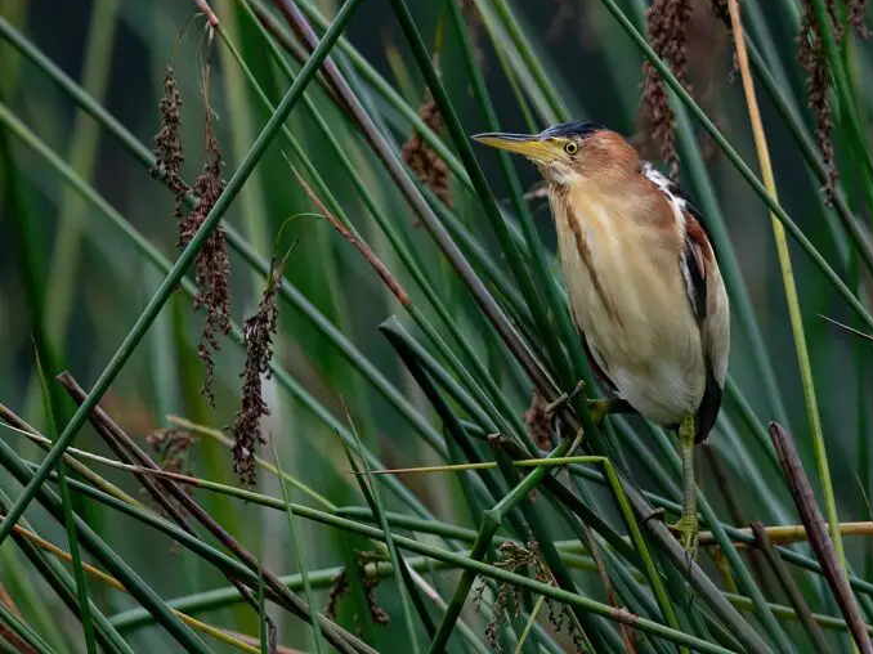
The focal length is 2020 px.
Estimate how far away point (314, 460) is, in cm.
135.4
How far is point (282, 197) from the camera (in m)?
1.26
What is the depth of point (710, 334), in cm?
123.7
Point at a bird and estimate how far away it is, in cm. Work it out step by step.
Pixel: (635, 283)
Edge pixels: (573, 121), (693, 554)
Size in pixels = √((693 − 573)² + (554 − 121)²) = 449 px
True size ≈ 27.1 cm
Depth = focal length × true size / size in pixels = 2020 × 27.1 / 449 = 121.9 cm
